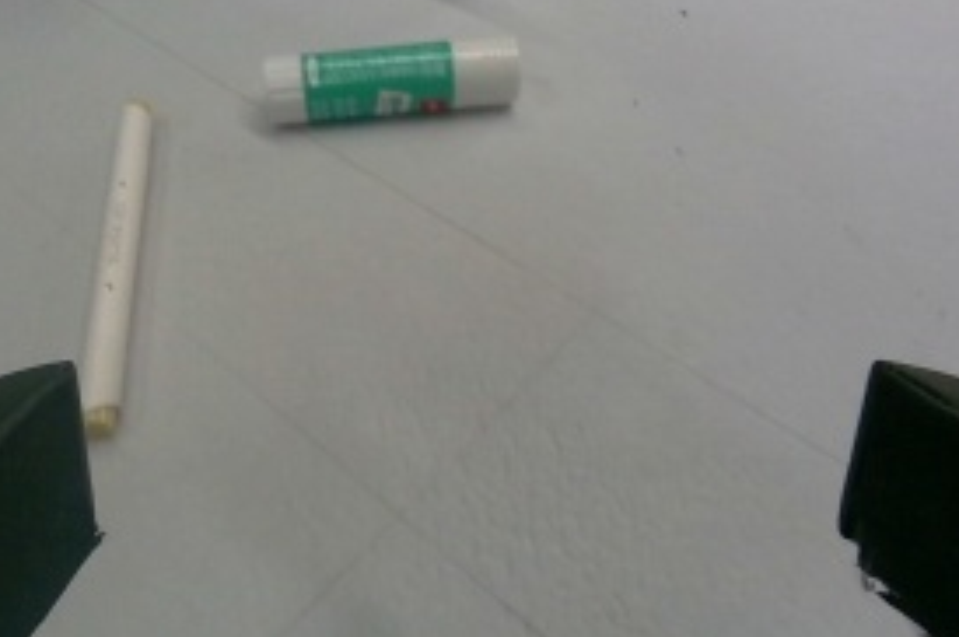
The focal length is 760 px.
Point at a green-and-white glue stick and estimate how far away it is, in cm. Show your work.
Position in the image: (390, 78)
Edges: (256, 93), (521, 70)
Apparent span = sqrt((521 - 256)**2 + (93 - 70)**2) = 266 px
Actual span ~ 10.0 cm
Depth = focal length * actual span / apparent span = 760 * 10.0 / 266 = 28.6 cm
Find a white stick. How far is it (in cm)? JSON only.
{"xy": [110, 253], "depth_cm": 24.7}
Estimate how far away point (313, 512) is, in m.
0.20
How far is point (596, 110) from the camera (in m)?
0.30
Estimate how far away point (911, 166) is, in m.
0.28
